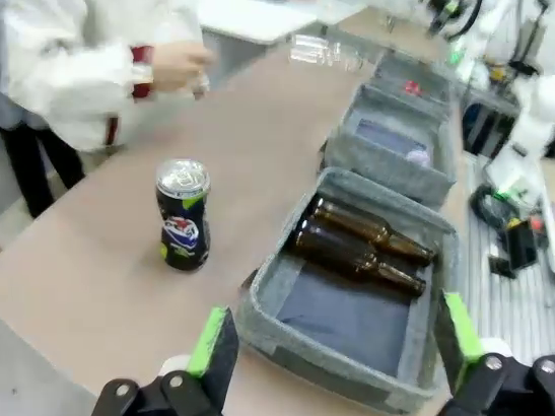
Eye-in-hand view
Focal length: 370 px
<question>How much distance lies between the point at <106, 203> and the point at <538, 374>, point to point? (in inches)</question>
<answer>Approx. 20.4 inches.</answer>
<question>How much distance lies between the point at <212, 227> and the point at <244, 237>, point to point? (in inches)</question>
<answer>Approx. 1.8 inches.</answer>
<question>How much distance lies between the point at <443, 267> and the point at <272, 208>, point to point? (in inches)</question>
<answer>Approx. 10.3 inches.</answer>
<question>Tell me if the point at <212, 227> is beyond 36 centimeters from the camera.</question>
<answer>Yes.</answer>
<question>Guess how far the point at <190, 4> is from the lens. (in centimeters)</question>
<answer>Approx. 67.2 centimeters.</answer>
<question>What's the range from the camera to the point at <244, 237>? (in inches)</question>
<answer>Approx. 19.5 inches.</answer>
